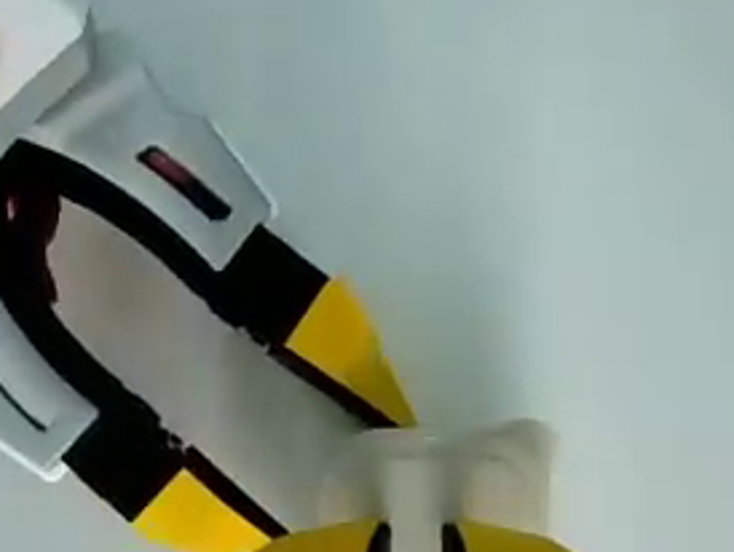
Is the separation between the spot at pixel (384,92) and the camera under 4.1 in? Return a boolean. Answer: False
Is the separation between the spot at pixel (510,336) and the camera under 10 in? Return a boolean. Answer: True
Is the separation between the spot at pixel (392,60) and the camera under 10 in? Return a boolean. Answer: True
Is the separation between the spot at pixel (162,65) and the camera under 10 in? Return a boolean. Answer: True
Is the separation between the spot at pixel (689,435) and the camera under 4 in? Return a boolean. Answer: False
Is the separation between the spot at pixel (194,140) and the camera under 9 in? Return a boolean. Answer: True
